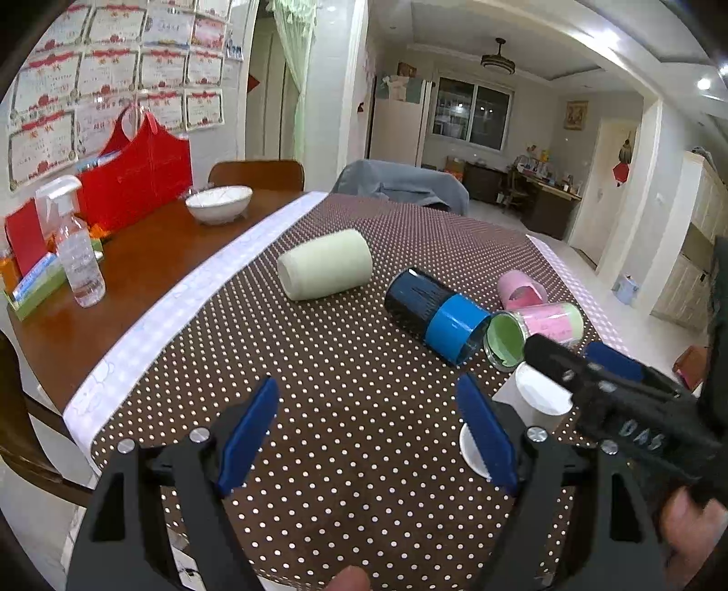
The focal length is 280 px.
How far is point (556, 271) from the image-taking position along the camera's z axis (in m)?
0.54

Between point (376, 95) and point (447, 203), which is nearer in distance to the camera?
point (447, 203)

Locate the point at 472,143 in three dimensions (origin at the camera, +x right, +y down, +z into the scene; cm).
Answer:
(183.3, -279.3, 402.3)

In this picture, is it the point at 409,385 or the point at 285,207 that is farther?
the point at 285,207

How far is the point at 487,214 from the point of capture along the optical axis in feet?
11.51

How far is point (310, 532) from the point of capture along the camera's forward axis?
138 millimetres

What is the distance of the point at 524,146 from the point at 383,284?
5.15 metres

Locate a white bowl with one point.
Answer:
(218, 202)

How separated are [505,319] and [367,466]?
0.669 feet

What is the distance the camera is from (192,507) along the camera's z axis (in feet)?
0.14

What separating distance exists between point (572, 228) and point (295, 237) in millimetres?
4052

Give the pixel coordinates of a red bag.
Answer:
(132, 177)

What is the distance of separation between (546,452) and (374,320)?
0.28 meters

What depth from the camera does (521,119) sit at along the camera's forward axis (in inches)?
138.21

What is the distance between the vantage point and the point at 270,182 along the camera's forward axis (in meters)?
0.91

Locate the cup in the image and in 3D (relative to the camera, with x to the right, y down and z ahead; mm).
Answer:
(538, 400), at (112, 62, 149)

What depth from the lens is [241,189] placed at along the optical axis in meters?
0.61

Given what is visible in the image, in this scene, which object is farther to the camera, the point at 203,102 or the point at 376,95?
the point at 376,95

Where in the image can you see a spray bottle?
(79,254)

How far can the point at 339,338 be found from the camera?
0.990 ft

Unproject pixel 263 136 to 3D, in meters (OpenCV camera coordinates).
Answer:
(-0.862, -1.421, 1.932)
